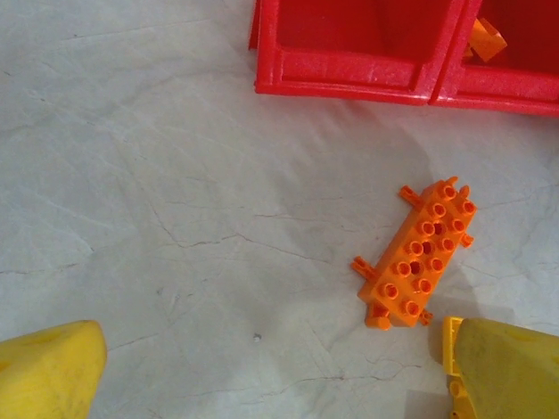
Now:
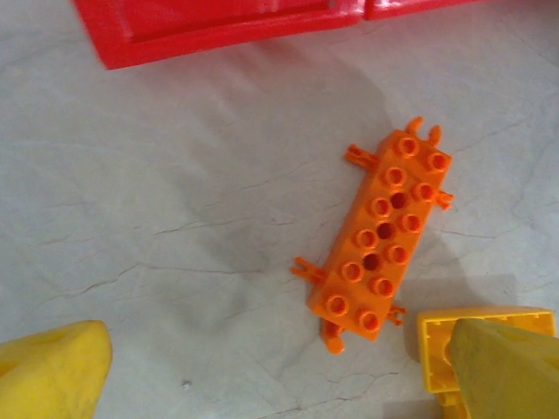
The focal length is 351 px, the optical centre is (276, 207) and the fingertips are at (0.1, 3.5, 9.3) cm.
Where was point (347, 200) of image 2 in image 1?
[396, 225]
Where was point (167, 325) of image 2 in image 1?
[250, 287]
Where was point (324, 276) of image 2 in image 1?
[376, 273]
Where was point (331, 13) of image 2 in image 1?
[409, 94]
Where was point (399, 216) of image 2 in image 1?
[439, 238]
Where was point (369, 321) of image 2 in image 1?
[412, 308]
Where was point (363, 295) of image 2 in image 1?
[407, 290]
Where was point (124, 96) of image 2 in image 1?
[250, 115]
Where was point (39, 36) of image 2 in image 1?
[200, 64]
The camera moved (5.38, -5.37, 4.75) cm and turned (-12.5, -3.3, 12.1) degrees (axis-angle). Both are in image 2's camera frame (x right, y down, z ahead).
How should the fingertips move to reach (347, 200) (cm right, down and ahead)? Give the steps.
In image 1: (396, 225)
Lens distortion: small
With the camera's turn undone = (396, 225) rotated by (12.5, 3.3, -12.1) degrees = (415, 119)
Shift in y = 119 - 200 = -81 px
Pixels from centre = 119 - 207 = -88 px
Depth = (focal length × move down - pixels from centre × move ahead) / shift = (351 × (-5.37) - (-88) × 4.75) / (-81) = (-1884.87 - (-418)) / (-81) = -1466.87 / (-81) = 18.1 cm
Right of the camera = (x - centre x) × depth / focal length = (347 - 276) × 18.1 / 351 = 3.7 cm
Down from the camera = (y - centre y) × depth / focal length = (200 - 207) × 18.1 / 351 = -0.4 cm
From the fingertips = (right, down, depth) - fingertips = (3.7, -0.4, 18.1) - (0.1, 3.5, 9.3) = (3.6, -3.9, 8.8) cm
Is that point where the fingertips would close? no
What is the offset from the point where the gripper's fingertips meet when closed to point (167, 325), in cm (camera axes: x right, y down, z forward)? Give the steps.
In image 1: (250, 287)
Lens distortion: small
With the camera's turn undone = (250, 287) rotated by (12.5, 3.3, -12.1) degrees = (280, 211)
Shift in y = 211 - 325 = -114 px
Pixels from centre = 211 - 207 = 4 px
Depth = (focal length × move down - pixels from centre × move ahead) / shift = (351 × (-5.37) - 4 × 4.75) / (-114) = (-1884.87 - 19) / (-114) = -1903.87 / (-114) = 16.7 cm
Right of the camera = (x - centre x) × depth / focal length = (167 - 276) × 16.7 / 351 = -5.2 cm
Down from the camera = (y - centre y) × depth / focal length = (325 - 207) × 16.7 / 351 = 5.6 cm
From the fingertips = (right, down, depth) - fingertips = (-5.2, 5.6, 16.7) - (0.1, 3.5, 9.3) = (-5.3, 2.1, 7.4) cm
Is that point where the fingertips would close? no
